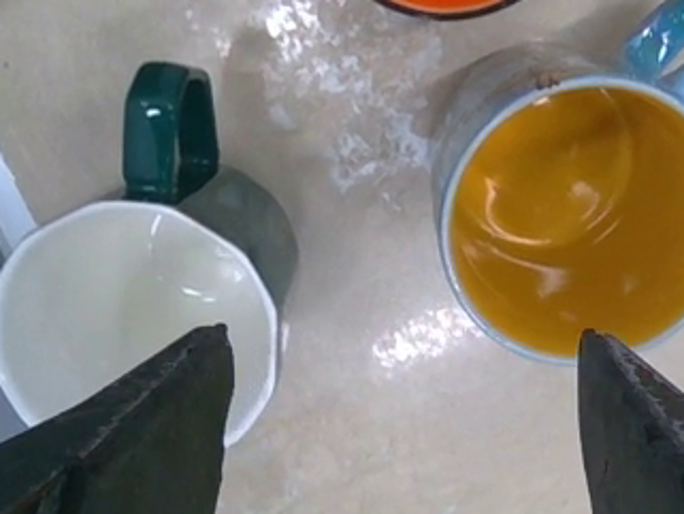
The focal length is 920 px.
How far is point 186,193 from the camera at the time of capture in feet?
0.945

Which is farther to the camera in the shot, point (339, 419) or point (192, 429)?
point (339, 419)

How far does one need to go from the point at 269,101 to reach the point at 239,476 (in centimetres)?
16.6

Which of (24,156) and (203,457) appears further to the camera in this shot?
(24,156)

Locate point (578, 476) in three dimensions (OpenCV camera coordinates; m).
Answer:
(0.106, 0.098, 0.405)

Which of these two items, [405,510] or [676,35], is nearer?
[676,35]

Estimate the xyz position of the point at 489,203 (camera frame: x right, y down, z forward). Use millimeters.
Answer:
(59, -21, 358)

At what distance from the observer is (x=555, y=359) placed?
264 mm

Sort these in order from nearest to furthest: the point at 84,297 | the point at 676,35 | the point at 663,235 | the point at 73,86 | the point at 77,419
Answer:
the point at 77,419
the point at 84,297
the point at 663,235
the point at 676,35
the point at 73,86

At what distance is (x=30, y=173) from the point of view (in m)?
0.380

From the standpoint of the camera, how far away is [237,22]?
1.170 feet

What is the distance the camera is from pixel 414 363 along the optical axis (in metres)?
0.394

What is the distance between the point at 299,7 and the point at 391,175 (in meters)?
0.075

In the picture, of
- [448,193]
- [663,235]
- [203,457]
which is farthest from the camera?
[663,235]

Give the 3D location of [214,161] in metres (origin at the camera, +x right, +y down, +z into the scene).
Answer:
(-0.045, -0.035, 0.333)

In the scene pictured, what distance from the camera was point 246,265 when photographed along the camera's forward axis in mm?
268

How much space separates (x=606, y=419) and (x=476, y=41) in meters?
0.255

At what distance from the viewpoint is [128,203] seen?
0.861ft

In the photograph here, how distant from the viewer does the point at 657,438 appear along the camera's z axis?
0.094 m

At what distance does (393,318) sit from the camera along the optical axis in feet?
1.274

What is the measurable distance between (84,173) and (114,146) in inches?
0.67

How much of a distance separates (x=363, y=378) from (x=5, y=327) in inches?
6.46

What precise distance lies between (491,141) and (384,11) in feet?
0.214
